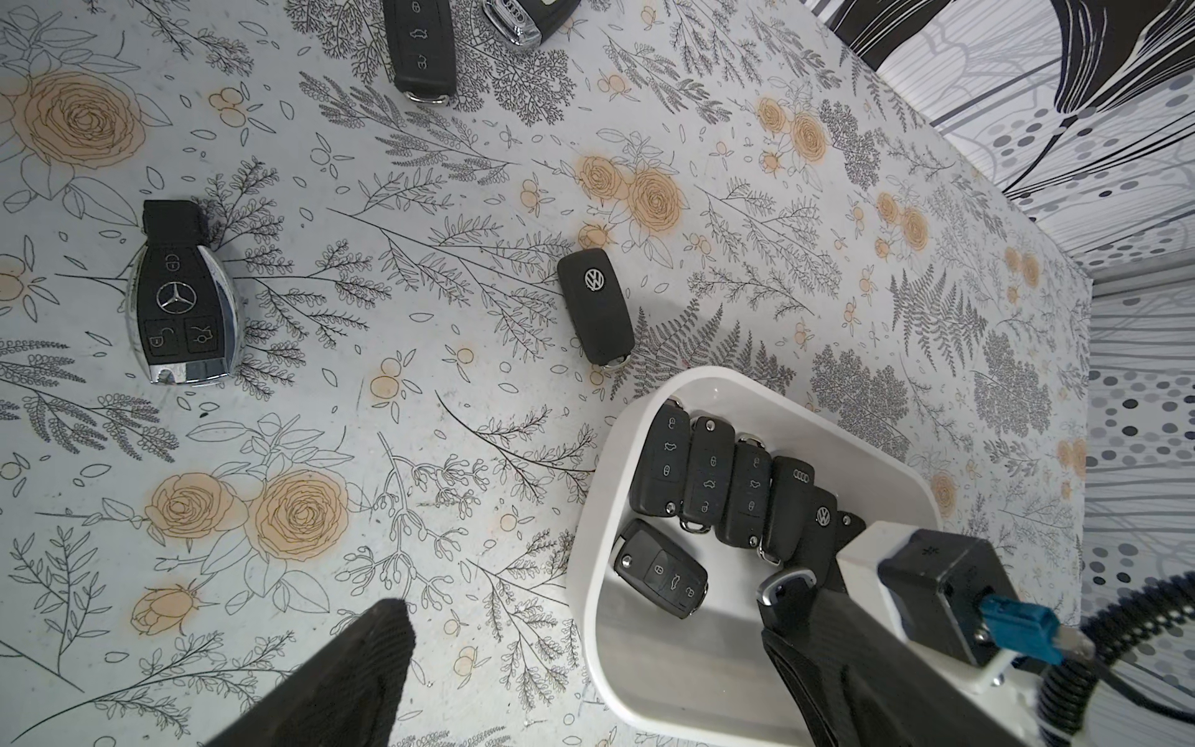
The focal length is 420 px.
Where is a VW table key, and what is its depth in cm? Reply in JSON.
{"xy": [595, 311], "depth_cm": 25.0}
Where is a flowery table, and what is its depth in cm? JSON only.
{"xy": [323, 453], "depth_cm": 20.4}
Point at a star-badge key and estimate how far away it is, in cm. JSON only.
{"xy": [181, 304], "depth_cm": 17.6}
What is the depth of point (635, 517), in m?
0.265
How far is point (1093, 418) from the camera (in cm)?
57.2
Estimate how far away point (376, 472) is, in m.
0.212
